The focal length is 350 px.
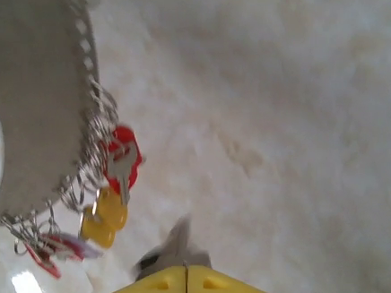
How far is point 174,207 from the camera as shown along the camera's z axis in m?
0.35

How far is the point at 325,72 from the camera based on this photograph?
1.393 ft

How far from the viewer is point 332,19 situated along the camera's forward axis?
468 millimetres

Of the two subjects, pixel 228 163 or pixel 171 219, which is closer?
pixel 171 219

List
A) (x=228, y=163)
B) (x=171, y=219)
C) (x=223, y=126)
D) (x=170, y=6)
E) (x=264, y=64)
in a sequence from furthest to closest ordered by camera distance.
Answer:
(x=170, y=6) > (x=264, y=64) > (x=223, y=126) > (x=228, y=163) > (x=171, y=219)

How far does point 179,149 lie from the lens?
383 millimetres

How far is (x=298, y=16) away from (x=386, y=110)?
175 millimetres

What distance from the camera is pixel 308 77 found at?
42.1cm

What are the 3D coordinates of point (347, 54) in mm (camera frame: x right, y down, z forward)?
(186, -113, 436)

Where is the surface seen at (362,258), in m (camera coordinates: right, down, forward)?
(0.149, 0.100, 0.314)

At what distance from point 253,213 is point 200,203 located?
0.05 metres

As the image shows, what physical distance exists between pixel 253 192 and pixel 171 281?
280mm

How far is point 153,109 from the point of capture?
0.41 meters

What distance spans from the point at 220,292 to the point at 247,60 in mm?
397

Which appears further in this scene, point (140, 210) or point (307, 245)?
point (140, 210)

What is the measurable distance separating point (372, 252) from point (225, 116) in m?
0.20

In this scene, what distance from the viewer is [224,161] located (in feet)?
1.22

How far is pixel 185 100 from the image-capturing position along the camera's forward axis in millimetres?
416

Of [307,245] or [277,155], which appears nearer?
[307,245]

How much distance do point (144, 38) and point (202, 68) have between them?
3.81 inches

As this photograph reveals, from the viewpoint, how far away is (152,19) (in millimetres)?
493

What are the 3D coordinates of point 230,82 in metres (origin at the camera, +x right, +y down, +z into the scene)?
(0.041, -0.076, 0.426)

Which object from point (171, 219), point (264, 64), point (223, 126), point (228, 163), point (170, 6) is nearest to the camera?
point (171, 219)
